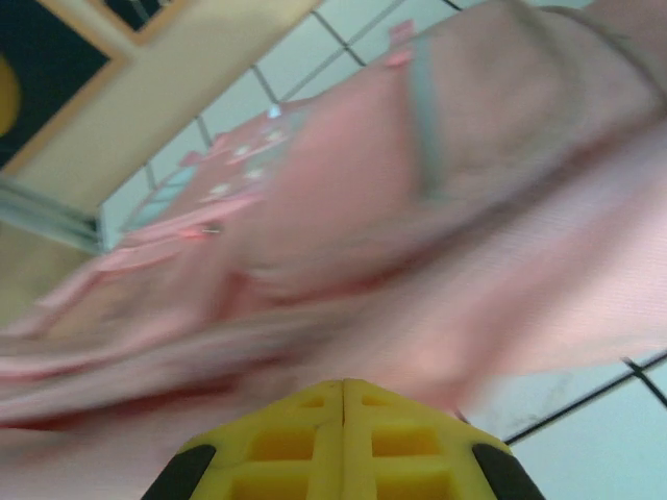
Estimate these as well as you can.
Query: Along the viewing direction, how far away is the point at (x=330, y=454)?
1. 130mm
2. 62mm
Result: 2.
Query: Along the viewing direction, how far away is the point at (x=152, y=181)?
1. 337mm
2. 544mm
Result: 2.
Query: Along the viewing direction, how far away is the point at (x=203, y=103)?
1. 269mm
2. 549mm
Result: 2.
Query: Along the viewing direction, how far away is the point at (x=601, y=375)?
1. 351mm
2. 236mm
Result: 2.
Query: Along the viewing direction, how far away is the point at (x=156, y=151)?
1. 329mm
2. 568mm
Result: 2.
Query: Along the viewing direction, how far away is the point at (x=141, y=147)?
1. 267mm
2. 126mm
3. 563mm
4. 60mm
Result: 3.
